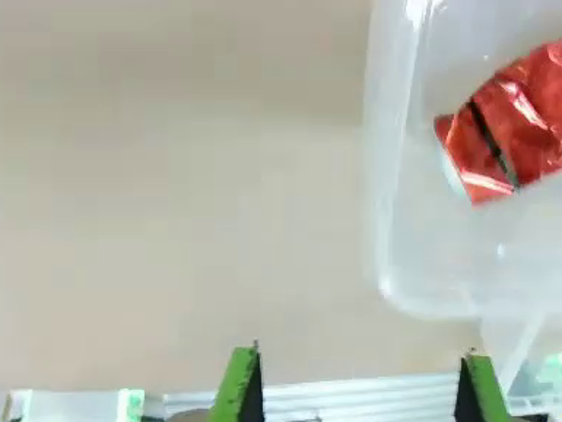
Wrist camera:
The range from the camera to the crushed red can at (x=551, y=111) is 23.8 cm.
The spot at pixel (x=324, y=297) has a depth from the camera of 47.6 cm.
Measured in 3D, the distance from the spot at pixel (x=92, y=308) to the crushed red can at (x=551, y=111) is 40.1 cm.
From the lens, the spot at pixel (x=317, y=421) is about 80.2 cm away.
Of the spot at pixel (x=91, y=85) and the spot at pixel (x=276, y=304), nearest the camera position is the spot at pixel (x=91, y=85).
